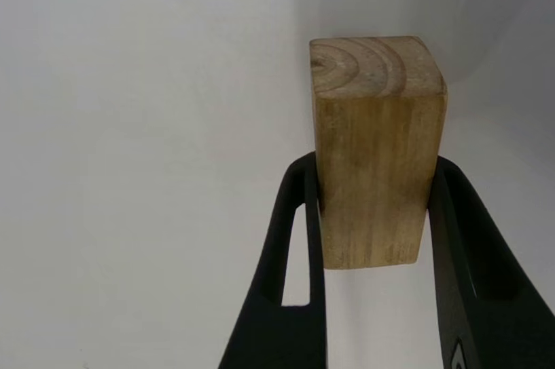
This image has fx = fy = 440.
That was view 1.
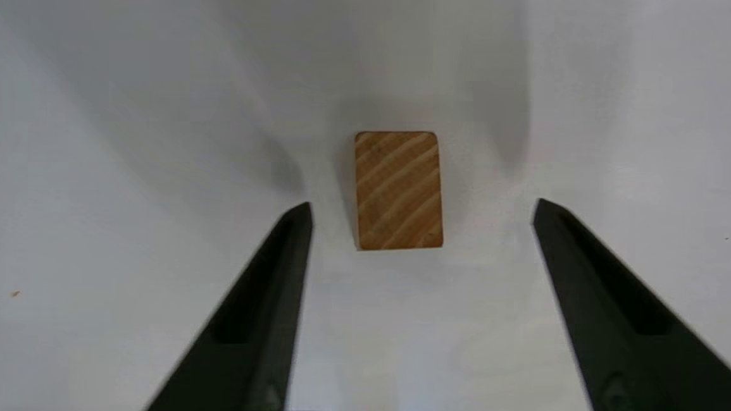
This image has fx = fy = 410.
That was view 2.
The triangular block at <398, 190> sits 12.2 centimeters from the camera.
